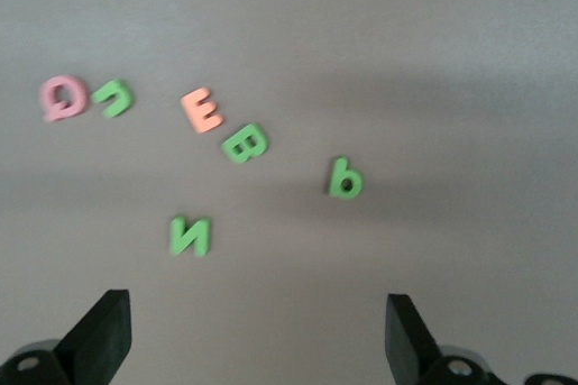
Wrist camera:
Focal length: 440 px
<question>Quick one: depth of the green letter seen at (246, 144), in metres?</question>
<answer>approx. 0.347 m</answer>
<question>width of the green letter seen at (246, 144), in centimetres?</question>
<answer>approx. 2.3 cm</answer>
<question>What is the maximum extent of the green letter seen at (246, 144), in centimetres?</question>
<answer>approx. 3.3 cm</answer>
